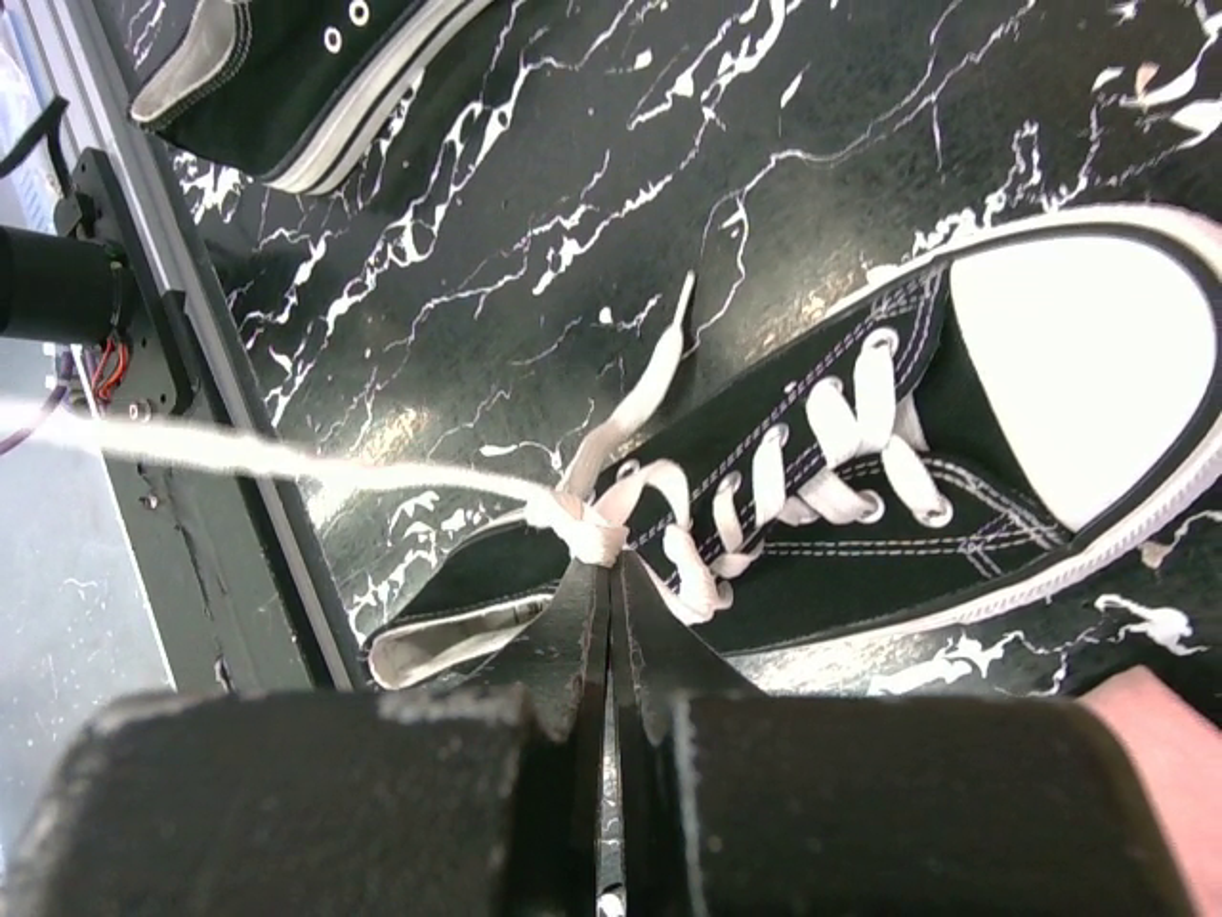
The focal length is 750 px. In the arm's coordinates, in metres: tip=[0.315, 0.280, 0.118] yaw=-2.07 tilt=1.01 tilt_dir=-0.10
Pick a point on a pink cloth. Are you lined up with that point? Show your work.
Pink cloth: pixel (1173, 746)
Going straight down, the gripper lands at: (695, 549)
Error right in the picture ≈ 0.098 m
Error up in the picture ≈ -0.044 m
Picture right, in the arm's axes = (cos(yaw), sin(yaw)) = (cos(-2.07), sin(-2.07)) = (-0.479, -0.878)
Picture up, in the arm's axes = (-sin(yaw), cos(yaw)) = (0.878, -0.479)
Move = error right × picture right + error up × picture up = 0.098 × (-0.479, -0.878) + (-0.044) × (0.878, -0.479) = (-0.086, -0.065) m
Goal = tip + move = (0.315, 0.280) + (-0.086, -0.065) = (0.229, 0.215) m
Length of the move = √((-0.086)² + (-0.065)²) = 0.108 m
Lined up (within 0.02 m)? 0.108 ≥ 0.02, so no
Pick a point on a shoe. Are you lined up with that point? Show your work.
Shoe: pixel (995, 419)
Going straight down, the gripper lands at: (695, 549)
Error right in the picture ≈ 0.065 m
Error up in the picture ≈ 0.030 m
Picture right, in the arm's axes = (cos(yaw), sin(yaw)) = (cos(-2.07), sin(-2.07)) = (-0.479, -0.878)
Picture up, in the arm's axes = (-sin(yaw), cos(yaw)) = (0.878, -0.479)
Move = error right × picture right + error up × picture up = 0.065 × (-0.479, -0.878) + 0.030 × (0.878, -0.479) = (-0.005, -0.071) m
Goal = tip + move = (0.315, 0.280) + (-0.005, -0.071) = (0.310, 0.209) m
Length of the move = √((-0.005)² + (-0.071)²) = 0.071 m
Lined up (within 0.02 m)? 0.071 ≥ 0.02, so no
